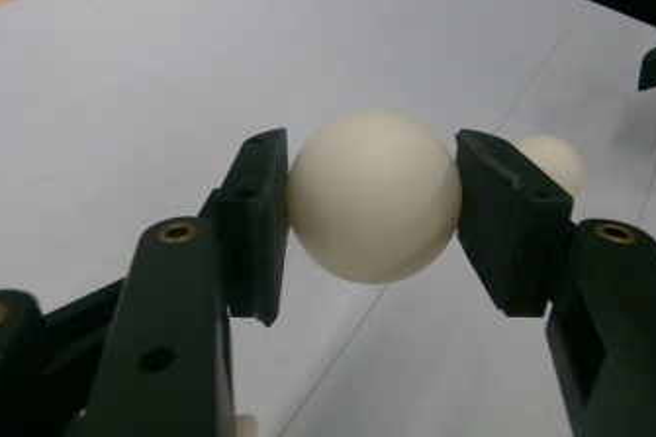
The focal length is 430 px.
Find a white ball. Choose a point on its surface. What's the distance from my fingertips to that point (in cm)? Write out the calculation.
Where the fingertips would meet: at (362, 183), depth ≈ 10.8 cm
White ball: at (553, 155), depth ≈ 20.1 cm
Forward = object depth - fingertip depth = 20.1 - 10.8 = 9.3 cm
Right of the fingertips ≈ 9.5 cm
Down from the fingertips ≈ -1.7 cm
Distance = √(forward² + right² + down²) = √(9.3² + 9.5² + (-1.7)²) = 13.4 cm
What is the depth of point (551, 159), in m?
0.200
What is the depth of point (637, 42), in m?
0.349
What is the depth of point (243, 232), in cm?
8.1
